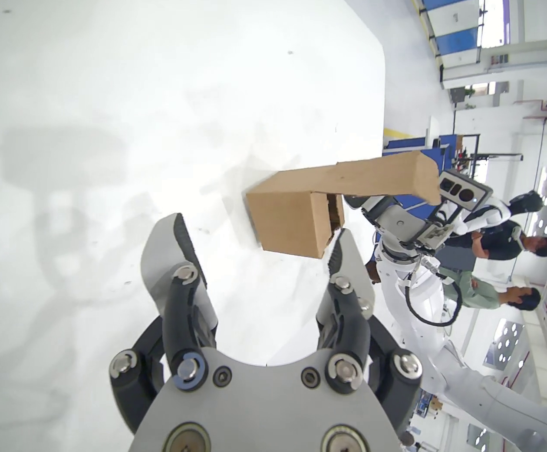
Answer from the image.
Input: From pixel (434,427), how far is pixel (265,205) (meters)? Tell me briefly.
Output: A string stretched from pixel (434,427) to pixel (265,205) would measure 7.431 meters.
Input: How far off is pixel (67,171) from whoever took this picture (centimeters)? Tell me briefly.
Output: The distance from the camera to pixel (67,171) is 12.6 centimeters.
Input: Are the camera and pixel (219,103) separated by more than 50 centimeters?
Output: Nope.
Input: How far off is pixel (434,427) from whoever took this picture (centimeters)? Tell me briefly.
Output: The z-distance from the camera to pixel (434,427) is 439.5 centimeters.
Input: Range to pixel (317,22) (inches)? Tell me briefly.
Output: Pixel (317,22) sits 12.2 inches from the camera.
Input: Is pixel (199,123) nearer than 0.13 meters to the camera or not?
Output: Nope.
